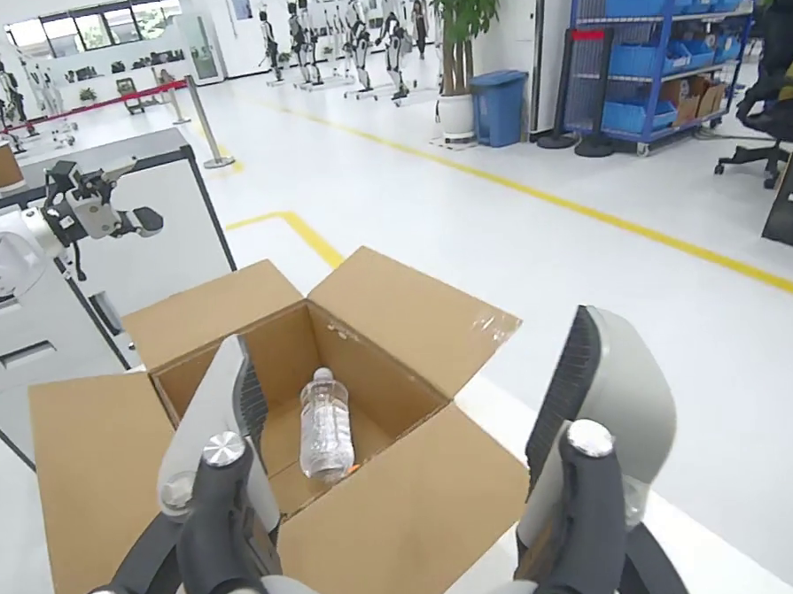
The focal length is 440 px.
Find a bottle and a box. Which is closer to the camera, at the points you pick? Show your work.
Bottle: pixel (323, 430), depth ≈ 55.5 cm
Box: pixel (377, 520), depth ≈ 34.4 cm
Comparison: 34.4 < 55.5
Closer: box
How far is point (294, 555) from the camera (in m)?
0.324
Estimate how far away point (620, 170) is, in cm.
304.0
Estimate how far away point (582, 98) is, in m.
3.400
